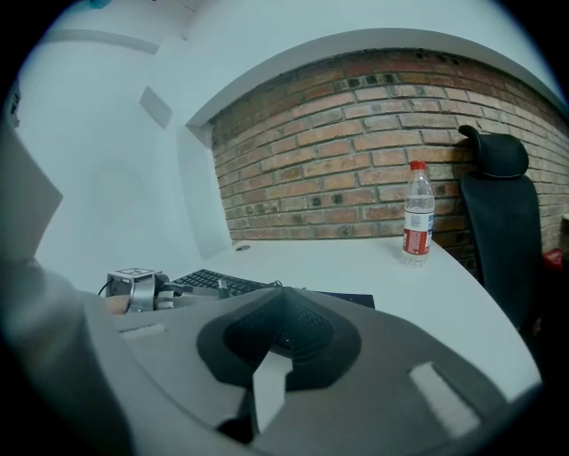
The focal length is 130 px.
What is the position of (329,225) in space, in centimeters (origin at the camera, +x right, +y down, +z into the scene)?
(17.8, 0.6, 52.4)

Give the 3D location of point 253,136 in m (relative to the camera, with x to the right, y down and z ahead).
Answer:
(-0.148, -0.415, 0.563)

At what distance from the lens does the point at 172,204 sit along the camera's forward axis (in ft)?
1.84

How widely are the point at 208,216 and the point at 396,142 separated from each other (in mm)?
911

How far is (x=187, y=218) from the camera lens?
0.58 meters

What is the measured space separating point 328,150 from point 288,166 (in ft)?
0.57

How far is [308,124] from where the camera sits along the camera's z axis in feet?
1.49

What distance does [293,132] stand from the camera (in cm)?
48.6

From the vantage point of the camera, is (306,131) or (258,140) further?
(258,140)

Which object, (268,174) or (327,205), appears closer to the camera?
(327,205)

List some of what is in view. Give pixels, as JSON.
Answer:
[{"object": "keyboard", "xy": [213, 281]}]

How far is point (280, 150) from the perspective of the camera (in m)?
0.53

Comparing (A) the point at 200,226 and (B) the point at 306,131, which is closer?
(B) the point at 306,131

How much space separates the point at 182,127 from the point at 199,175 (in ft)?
0.97

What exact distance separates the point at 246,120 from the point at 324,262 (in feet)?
2.35

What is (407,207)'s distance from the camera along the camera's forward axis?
24.2 cm

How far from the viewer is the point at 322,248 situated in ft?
1.56

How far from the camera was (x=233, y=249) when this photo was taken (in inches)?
24.56
